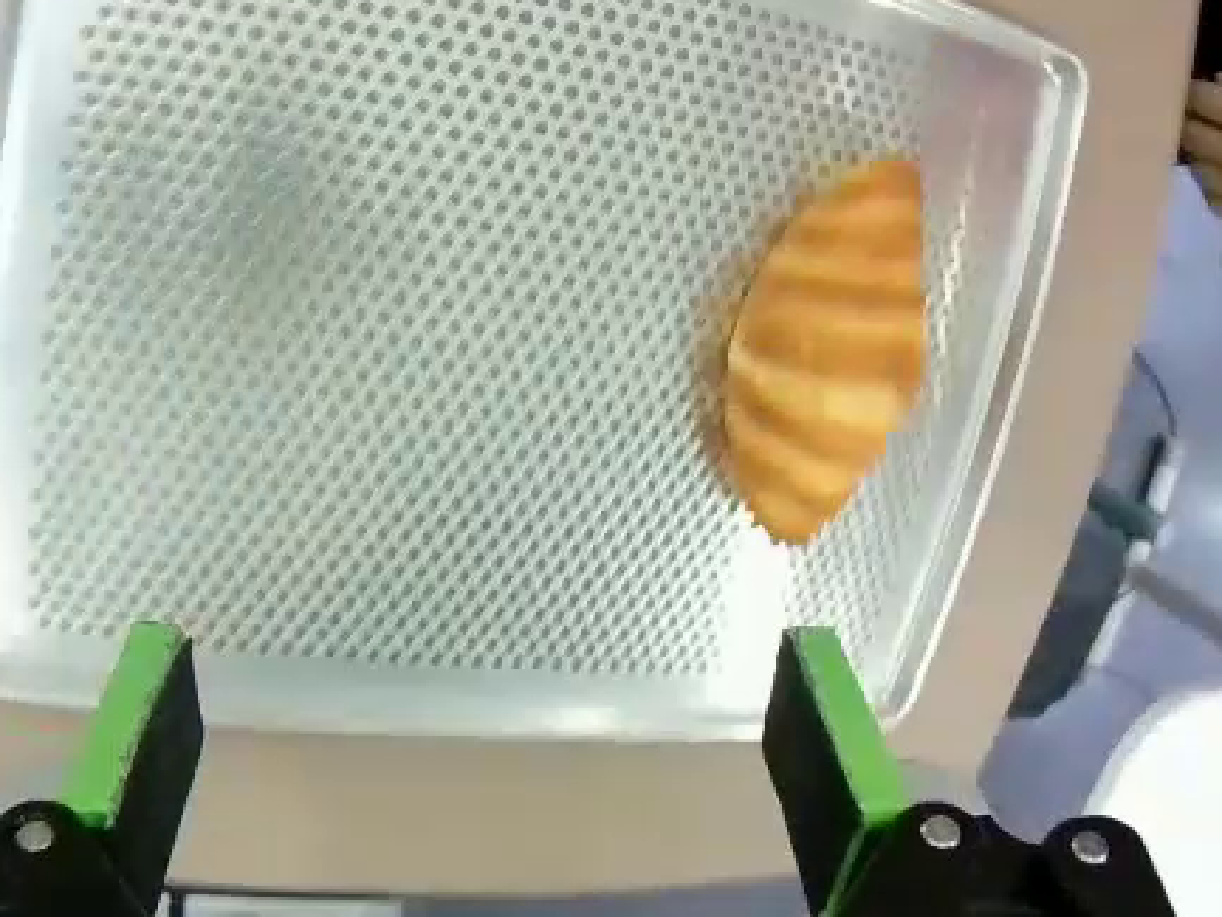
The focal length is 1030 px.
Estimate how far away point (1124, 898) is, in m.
0.07
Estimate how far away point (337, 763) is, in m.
0.38
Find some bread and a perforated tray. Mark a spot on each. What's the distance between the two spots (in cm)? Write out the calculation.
Bread: at (828, 339), depth ≈ 33.0 cm
Perforated tray: at (388, 150), depth ≈ 32.6 cm
Offset in the image plane ≈ 15.9 cm
Depth offset = 33.0 - 32.6 = 0.4 cm
Distance = √(offset in the image plane² + depth offset²) = √(15.9² + 0.4²) = 15.9 cm
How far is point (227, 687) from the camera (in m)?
0.36
